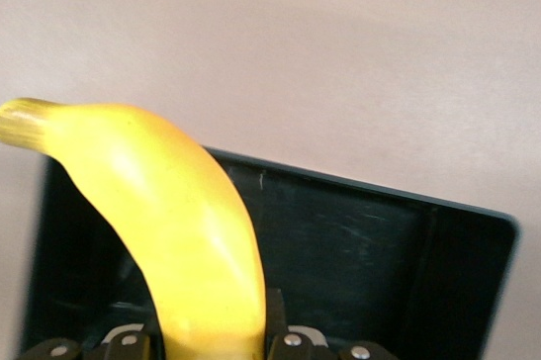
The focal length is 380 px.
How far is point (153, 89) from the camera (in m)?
0.348
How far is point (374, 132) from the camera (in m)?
0.341
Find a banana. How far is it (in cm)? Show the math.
Position in the image: (174, 234)
Opposite edges: (69, 104), (261, 338)
Size in the image = √((261 - 69)² + (338 - 104)²) = 303 px
Actual size ≈ 9.8 cm
Distance = focal length · actual size / size in the image = 380 · 9.8 / 303 = 12.3 cm
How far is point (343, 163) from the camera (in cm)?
34.4
